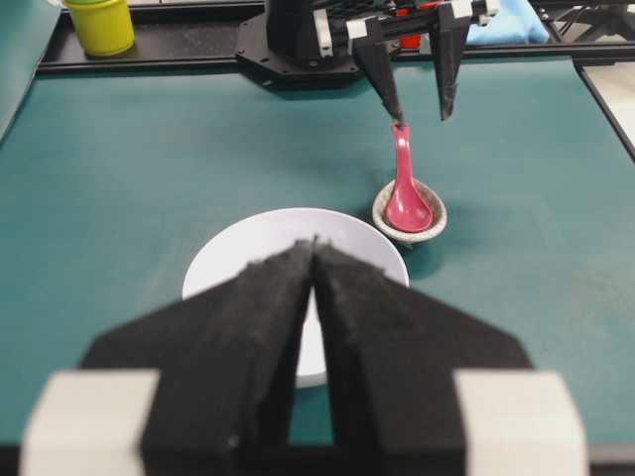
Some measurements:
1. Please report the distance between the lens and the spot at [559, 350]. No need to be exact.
40 cm.
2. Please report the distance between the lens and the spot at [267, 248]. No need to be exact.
40 cm.
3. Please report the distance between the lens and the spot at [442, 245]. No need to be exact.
48 cm.
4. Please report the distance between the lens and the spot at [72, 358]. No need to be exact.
41 cm.
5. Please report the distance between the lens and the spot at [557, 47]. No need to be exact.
70 cm.
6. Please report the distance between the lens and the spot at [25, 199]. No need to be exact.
54 cm.
